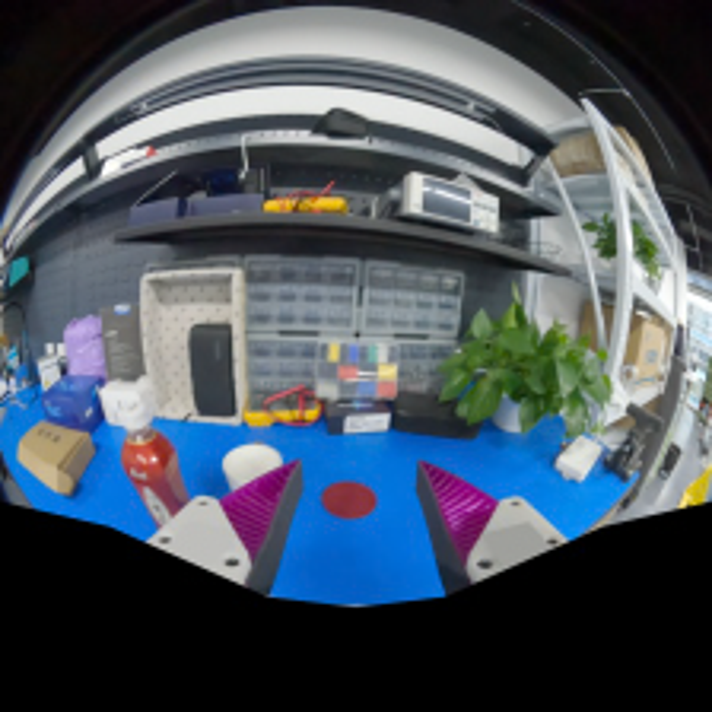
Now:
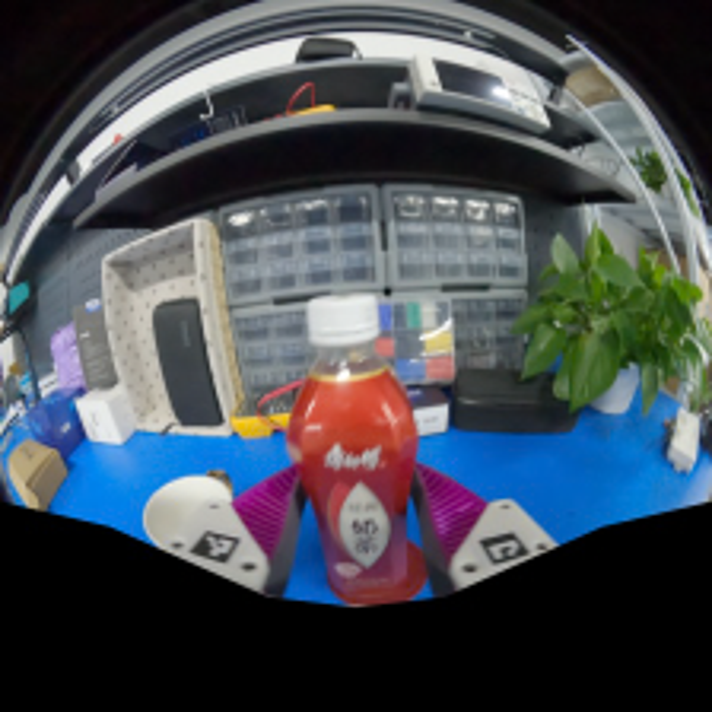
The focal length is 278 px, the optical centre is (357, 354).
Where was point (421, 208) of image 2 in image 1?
[389, 279]
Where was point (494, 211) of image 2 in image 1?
[441, 283]
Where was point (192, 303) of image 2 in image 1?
[226, 330]
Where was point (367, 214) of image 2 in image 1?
[350, 280]
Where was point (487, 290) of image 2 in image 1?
[426, 339]
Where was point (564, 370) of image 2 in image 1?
[465, 399]
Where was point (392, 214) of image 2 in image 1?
[368, 282]
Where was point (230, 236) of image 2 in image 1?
[251, 280]
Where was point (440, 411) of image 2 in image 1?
[384, 417]
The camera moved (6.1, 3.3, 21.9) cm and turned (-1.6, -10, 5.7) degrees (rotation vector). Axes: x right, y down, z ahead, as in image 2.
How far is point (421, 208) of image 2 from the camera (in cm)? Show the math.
In image 1: (389, 279)
Lens distortion: too large to triangulate
Depth ≈ 41.3 cm
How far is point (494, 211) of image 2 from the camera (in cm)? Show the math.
In image 1: (441, 283)
Lens distortion: too large to triangulate
Depth ≈ 41.3 cm
